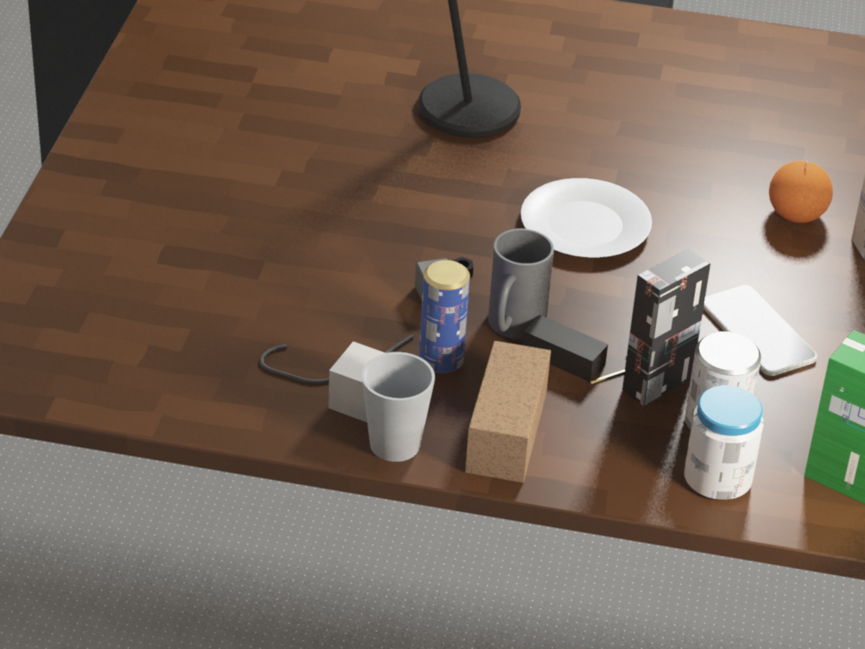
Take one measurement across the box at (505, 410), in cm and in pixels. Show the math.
Actual size ≈ 7.3 cm
Edges: (475, 403), (539, 419)
Size in pixels = √((539 − 475)² + (419 − 403)²) = 66 px
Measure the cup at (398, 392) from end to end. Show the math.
Actual size ≈ 12.2 cm
Edges: (398, 352), (398, 461)
Size in pixels = 461 − 352 = 109 px
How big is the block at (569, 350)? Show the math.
Actual size ≈ 10.2 cm
Edges: (525, 331), (604, 365)
Size in pixels = √((604 − 525)² + (365 − 331)²) = 86 px
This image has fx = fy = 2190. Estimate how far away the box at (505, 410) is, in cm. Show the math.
Depth = focal length × actual size ÷ size in pixels = 2190 × 7.3 ÷ 66 = 242.2 cm
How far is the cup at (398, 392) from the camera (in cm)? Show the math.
Depth = focal length × actual size ÷ size in pixels = 2190 × 12.2 ÷ 109 = 245.1 cm
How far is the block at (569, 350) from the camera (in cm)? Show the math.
Depth = focal length × actual size ÷ size in pixels = 2190 × 10.2 ÷ 86 = 259.7 cm
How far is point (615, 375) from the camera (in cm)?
258.1
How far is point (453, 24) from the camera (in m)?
2.874
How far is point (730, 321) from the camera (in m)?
2.659
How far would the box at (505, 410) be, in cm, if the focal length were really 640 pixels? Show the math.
Depth = focal length × actual size ÷ size in pixels = 640 × 7.3 ÷ 66 = 70.8 cm
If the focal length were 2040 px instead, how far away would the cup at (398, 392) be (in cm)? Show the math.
Depth = focal length × actual size ÷ size in pixels = 2040 × 12.2 ÷ 109 = 228.3 cm
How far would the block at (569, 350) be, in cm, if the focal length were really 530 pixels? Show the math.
Depth = focal length × actual size ÷ size in pixels = 530 × 10.2 ÷ 86 = 62.9 cm
